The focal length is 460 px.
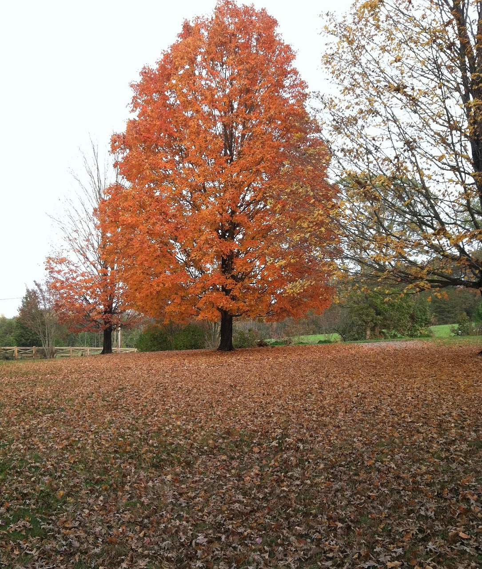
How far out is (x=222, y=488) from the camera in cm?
527

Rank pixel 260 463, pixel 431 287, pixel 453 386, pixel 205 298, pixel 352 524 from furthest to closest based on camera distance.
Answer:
pixel 205 298, pixel 431 287, pixel 453 386, pixel 260 463, pixel 352 524

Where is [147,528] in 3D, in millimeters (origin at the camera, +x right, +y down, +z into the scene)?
(-907, 2358, 4484)

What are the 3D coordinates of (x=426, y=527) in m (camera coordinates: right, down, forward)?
(1.65, 2.15, 4.11)

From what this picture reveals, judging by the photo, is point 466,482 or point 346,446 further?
point 346,446

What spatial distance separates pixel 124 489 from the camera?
534 centimetres

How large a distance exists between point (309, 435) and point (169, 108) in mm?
13298

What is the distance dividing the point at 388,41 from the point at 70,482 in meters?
10.6

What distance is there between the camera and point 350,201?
10281 mm

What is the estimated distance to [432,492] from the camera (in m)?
4.73

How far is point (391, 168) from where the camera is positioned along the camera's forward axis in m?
9.91

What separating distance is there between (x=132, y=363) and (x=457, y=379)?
10.0 meters

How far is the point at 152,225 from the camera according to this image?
15008 mm

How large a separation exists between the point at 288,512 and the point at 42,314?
78.8 ft

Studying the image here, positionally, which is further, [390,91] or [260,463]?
[390,91]

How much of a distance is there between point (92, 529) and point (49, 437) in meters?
3.02

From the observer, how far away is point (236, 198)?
592 inches

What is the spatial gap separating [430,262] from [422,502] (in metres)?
7.13

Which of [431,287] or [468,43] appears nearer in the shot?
[468,43]

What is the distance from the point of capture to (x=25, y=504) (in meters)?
4.97

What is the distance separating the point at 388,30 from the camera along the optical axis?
10203 mm

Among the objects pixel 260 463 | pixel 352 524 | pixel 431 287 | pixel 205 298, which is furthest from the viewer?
pixel 205 298

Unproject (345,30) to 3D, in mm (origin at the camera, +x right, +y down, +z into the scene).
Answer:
(2445, -5956, 10852)
